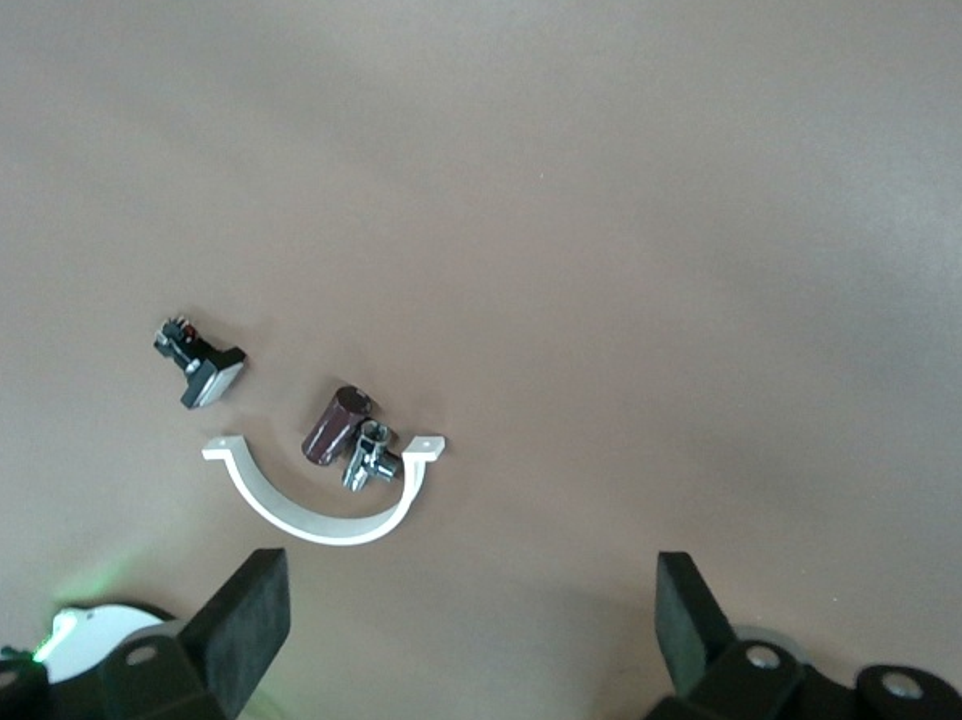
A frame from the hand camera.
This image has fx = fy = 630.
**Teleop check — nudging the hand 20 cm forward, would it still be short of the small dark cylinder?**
Yes.

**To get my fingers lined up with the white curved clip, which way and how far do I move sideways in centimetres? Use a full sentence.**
The left/right displacement of the white curved clip relative to the tool tip is 14.9 cm to the left.

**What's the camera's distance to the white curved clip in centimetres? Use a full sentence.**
The z-distance from the camera to the white curved clip is 52.6 cm.

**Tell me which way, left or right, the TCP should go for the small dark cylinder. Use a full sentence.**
To grasp the small dark cylinder, the jaws have to slide left.

